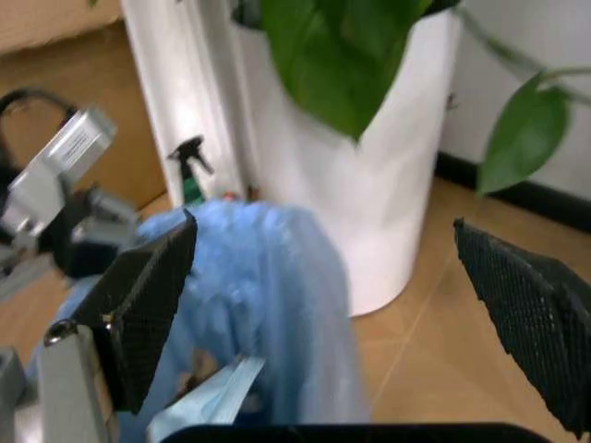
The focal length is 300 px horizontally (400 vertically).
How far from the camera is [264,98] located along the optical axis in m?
0.444

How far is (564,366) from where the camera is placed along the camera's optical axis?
0.074m

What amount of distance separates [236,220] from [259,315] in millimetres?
69

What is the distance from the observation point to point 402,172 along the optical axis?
1.535 feet

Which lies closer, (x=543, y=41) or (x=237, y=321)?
(x=237, y=321)

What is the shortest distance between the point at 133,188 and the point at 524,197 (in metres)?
1.057

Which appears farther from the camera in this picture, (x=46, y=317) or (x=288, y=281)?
(x=46, y=317)

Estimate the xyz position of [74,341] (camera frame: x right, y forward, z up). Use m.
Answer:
(-0.047, 0.063, -0.019)

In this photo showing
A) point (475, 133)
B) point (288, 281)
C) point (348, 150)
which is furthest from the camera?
point (475, 133)

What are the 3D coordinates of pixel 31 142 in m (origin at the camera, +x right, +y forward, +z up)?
(-0.610, 0.681, 0.143)

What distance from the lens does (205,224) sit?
27.6 centimetres

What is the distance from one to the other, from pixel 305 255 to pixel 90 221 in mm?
172

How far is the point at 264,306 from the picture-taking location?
27.1cm

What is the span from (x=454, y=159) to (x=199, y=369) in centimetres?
77.6

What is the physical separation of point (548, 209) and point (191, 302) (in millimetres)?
822

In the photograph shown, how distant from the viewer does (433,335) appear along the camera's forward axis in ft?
1.855

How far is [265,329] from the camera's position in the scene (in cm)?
27.3

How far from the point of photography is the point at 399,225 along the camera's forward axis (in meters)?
0.530

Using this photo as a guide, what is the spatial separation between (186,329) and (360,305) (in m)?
0.378

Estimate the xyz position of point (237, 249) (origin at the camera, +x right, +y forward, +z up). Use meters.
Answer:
(-0.051, 0.270, -0.017)

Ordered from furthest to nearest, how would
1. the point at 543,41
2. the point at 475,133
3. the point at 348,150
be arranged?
the point at 475,133 > the point at 543,41 > the point at 348,150

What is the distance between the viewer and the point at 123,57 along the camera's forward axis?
754mm
